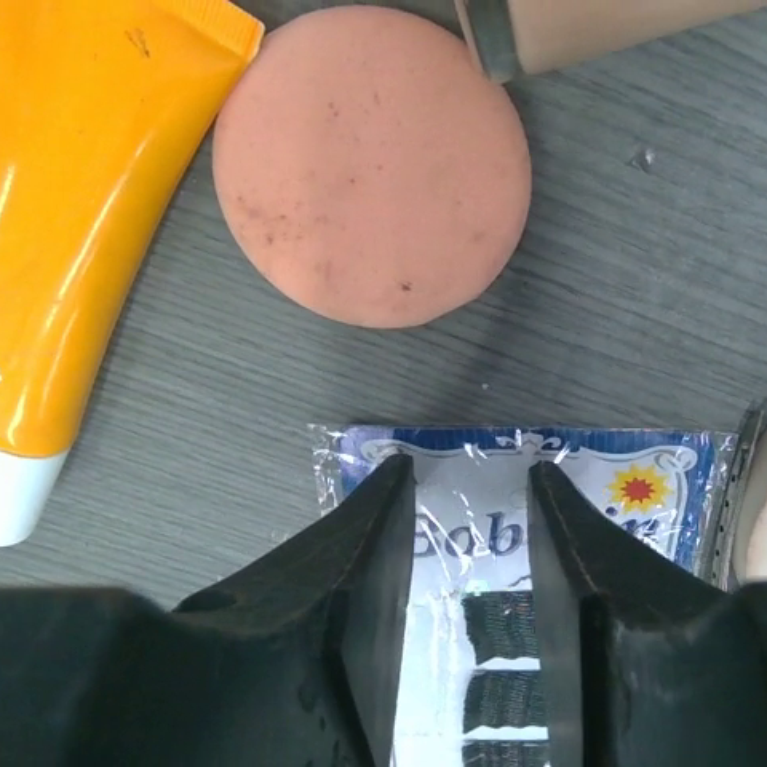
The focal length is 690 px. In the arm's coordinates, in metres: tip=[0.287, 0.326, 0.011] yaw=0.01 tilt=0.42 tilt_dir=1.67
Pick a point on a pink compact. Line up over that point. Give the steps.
Pink compact: pixel (369, 144)
Going straight down, the gripper lands at: (468, 475)
Gap right in the picture ≈ -0.014 m
Gap up in the picture ≈ 0.069 m
Picture right, in the arm's axes = (cos(yaw), sin(yaw)) = (cos(0.01), sin(0.01)) = (1.000, 0.010)
Picture up, in the arm's axes = (-sin(yaw), cos(yaw)) = (-0.010, 1.000)
Move = gap right * picture right + gap up * picture up = -0.014 * (1.000, 0.010) + 0.069 * (-0.010, 1.000) = (-0.015, 0.069) m
Goal = tip + move = (0.287, 0.326) + (-0.015, 0.069) = (0.272, 0.395) m
Distance to move = sqrt((-0.015)^2 + 0.069^2) = 0.071 m
Lined up already (within 0.02 m)? 0.071 >= 0.02, so no
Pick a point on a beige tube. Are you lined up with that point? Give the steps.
Beige tube: pixel (531, 35)
Going straight down, the gripper lands at: (468, 475)
Gap right in the picture ≈ 0.011 m
Gap up in the picture ≈ 0.084 m
Picture right, in the arm's axes = (cos(yaw), sin(yaw)) = (cos(0.01), sin(0.01)) = (1.000, 0.010)
Picture up, in the arm's axes = (-sin(yaw), cos(yaw)) = (-0.010, 1.000)
Move = gap right * picture right + gap up * picture up = 0.011 * (1.000, 0.010) + 0.084 * (-0.010, 1.000) = (0.010, 0.084) m
Goal = tip + move = (0.287, 0.326) + (0.010, 0.084) = (0.297, 0.410) m
Distance to move = sqrt(0.010^2 + 0.084^2) = 0.085 m
Lined up (within 0.02 m)? 0.085 >= 0.02, so no
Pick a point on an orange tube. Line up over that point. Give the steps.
Orange tube: pixel (79, 88)
Going straight down, the gripper lands at: (468, 475)
Gap right in the picture ≈ -0.057 m
Gap up in the picture ≈ 0.078 m
Picture right, in the arm's axes = (cos(yaw), sin(yaw)) = (cos(0.01), sin(0.01)) = (1.000, 0.010)
Picture up, in the arm's axes = (-sin(yaw), cos(yaw)) = (-0.010, 1.000)
Move = gap right * picture right + gap up * picture up = -0.057 * (1.000, 0.010) + 0.078 * (-0.010, 1.000) = (-0.058, 0.077) m
Goal = tip + move = (0.287, 0.326) + (-0.058, 0.077) = (0.229, 0.403) m
Distance to move = sqrt((-0.058)^2 + 0.077^2) = 0.096 m
Lined up already (within 0.02 m)? 0.096 >= 0.02, so no
